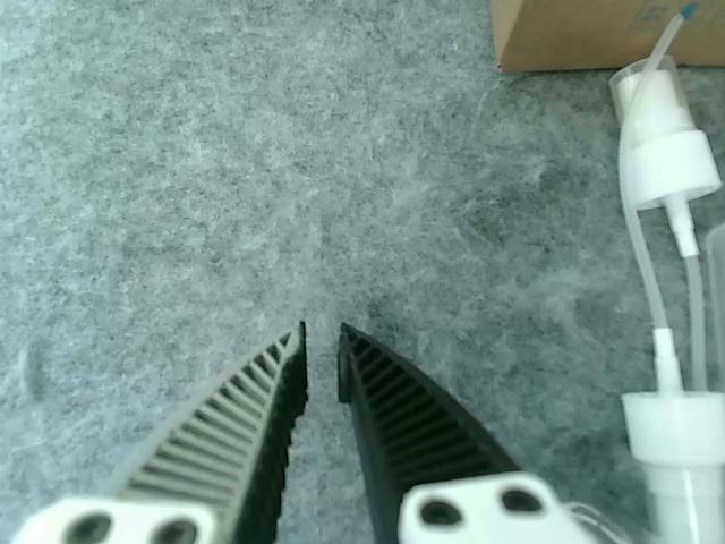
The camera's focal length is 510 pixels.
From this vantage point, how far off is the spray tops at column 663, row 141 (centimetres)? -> 15.8
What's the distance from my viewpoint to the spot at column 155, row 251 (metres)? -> 0.186
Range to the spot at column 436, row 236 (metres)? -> 0.181
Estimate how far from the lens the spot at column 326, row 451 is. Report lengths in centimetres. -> 17.0
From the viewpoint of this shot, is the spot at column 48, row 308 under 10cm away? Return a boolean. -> False
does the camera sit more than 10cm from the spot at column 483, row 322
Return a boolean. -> True
